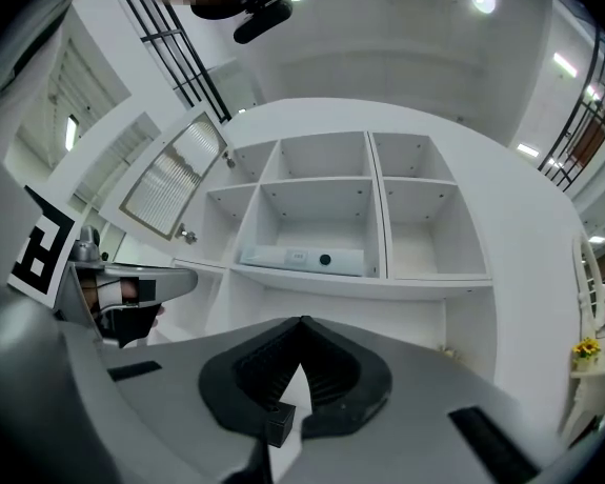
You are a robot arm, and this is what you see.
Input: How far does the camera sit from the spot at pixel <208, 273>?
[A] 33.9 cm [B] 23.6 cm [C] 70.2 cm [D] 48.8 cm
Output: D
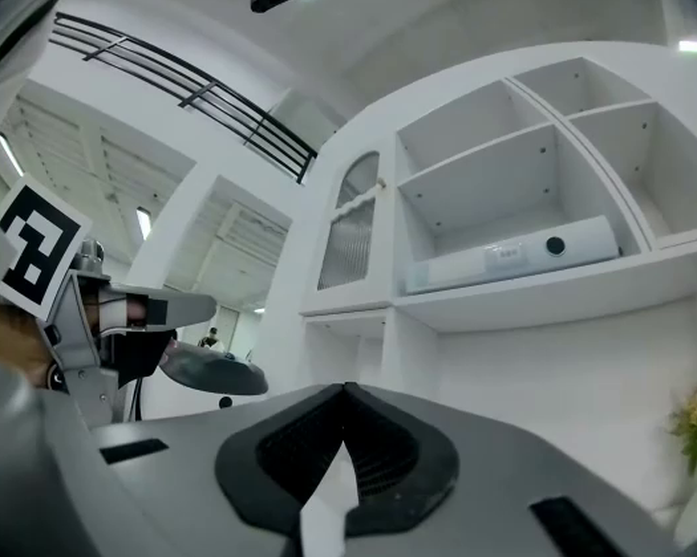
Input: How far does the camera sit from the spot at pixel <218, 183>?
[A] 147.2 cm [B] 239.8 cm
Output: A
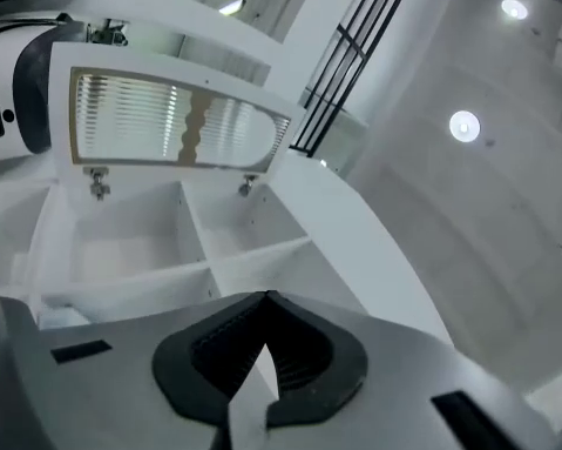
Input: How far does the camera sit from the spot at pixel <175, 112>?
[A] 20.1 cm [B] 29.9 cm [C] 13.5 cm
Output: B
